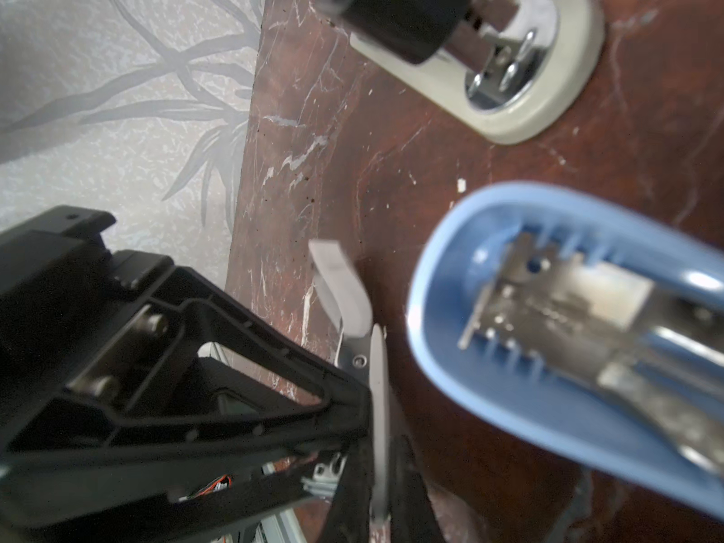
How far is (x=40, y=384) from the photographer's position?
0.230ft

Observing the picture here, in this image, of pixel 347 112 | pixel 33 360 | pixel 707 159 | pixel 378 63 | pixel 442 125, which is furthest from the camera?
pixel 347 112

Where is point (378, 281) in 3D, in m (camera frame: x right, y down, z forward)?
(0.008, 0.004, 0.143)

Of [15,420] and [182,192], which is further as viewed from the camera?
[182,192]

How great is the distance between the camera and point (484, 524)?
0.272 feet

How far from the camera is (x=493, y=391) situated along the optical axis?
39mm

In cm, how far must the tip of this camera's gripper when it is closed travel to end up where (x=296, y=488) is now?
2.9

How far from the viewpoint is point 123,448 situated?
67 millimetres

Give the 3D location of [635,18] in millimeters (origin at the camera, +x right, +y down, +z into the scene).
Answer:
(62, -54, 67)

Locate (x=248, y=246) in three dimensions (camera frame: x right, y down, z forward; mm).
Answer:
(-152, -31, 418)

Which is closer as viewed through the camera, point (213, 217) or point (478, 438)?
point (478, 438)

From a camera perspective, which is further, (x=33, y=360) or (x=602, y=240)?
(x=33, y=360)

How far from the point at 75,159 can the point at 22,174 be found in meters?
0.07

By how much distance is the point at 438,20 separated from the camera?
6.1cm

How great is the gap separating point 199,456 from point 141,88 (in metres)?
0.65

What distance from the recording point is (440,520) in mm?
96

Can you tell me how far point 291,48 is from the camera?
34.1cm

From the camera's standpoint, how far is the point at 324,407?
0.09 meters

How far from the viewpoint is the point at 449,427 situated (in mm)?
97

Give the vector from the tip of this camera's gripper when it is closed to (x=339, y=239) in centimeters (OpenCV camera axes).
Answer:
(-1.7, -6.9, 9.0)

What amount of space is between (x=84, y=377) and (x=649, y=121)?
0.14 m

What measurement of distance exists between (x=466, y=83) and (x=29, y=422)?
0.439ft

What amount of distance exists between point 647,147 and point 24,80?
0.72m

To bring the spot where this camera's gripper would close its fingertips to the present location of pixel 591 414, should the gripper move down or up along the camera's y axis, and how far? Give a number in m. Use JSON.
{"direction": "up", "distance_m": 0.034}

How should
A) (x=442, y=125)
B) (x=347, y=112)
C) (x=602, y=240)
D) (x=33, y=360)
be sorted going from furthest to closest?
(x=347, y=112), (x=442, y=125), (x=33, y=360), (x=602, y=240)

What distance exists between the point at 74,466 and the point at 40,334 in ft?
0.11

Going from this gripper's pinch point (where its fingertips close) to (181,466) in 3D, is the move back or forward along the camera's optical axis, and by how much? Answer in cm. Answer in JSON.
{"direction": "back", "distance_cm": 2.3}
